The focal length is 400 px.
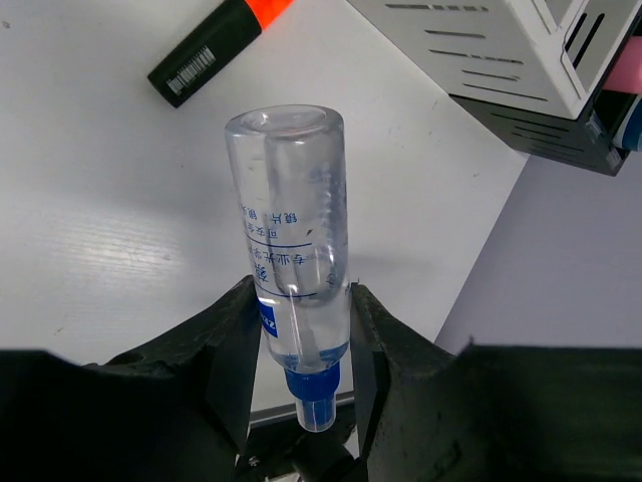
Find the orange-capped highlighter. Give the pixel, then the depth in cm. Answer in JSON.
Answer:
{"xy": [216, 45], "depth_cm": 23.0}

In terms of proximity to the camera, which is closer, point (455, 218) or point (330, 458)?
point (330, 458)

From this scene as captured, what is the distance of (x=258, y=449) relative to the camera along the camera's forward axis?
0.442 metres

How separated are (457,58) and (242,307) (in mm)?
280

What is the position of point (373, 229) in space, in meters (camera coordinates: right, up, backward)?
(0.056, 0.016, -0.422)

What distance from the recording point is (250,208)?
104mm

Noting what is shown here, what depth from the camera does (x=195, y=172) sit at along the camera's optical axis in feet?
0.888

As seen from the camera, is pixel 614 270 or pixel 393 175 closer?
pixel 393 175

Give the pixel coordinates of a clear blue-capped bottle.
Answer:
(289, 191)

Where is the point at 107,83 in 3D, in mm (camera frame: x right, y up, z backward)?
(-118, 89, -216)

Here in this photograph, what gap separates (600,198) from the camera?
555 mm

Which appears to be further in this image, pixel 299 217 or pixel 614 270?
pixel 614 270

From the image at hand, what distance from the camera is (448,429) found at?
0.043m

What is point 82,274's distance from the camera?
252 millimetres

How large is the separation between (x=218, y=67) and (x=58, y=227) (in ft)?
0.442

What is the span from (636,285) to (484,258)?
0.205 meters

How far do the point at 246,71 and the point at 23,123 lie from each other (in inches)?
5.19

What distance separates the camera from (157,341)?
86mm

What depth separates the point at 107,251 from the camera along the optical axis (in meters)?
0.255
